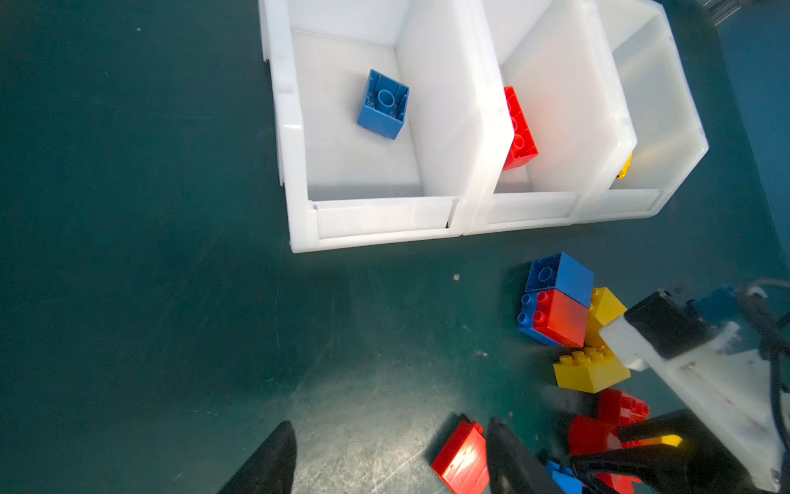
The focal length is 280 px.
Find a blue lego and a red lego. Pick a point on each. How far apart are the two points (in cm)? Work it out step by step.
Blue lego: pixel (382, 114), depth ≈ 20.2 cm
Red lego: pixel (459, 464), depth ≈ 18.7 cm
Difference across the image ≈ 23.4 cm
Depth difference = 20.2 − 18.7 = 1.5 cm
Straight-line distance = √(difference across the image² + depth difference²) = √(23.4² + 1.5²) = 23.4 cm
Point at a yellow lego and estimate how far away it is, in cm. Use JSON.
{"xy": [588, 371], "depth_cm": 21.8}
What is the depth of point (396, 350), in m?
0.199
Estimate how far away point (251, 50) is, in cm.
20.1
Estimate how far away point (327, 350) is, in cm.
18.3
